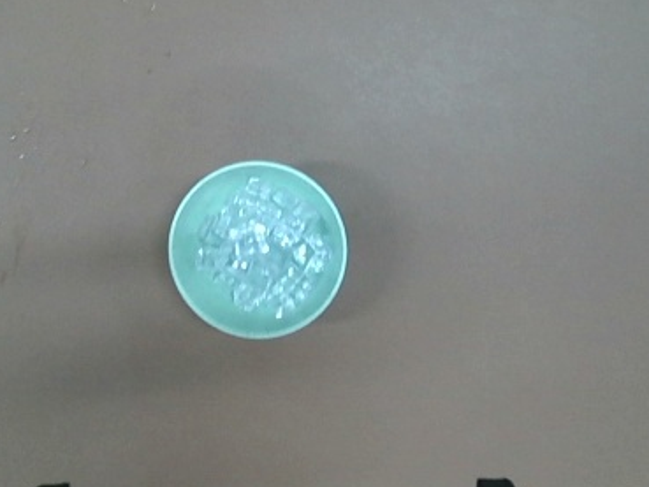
Does this frame include the bowl? Return a boolean. Answer: true
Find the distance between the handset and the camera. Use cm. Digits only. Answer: no handset in view
distance from camera to the spot at pixel (461, 211) in cm? Digits only. Answer: 55.8
Find the depth of the spot at pixel (533, 449). Use cm. Digits only. Answer: 58.9
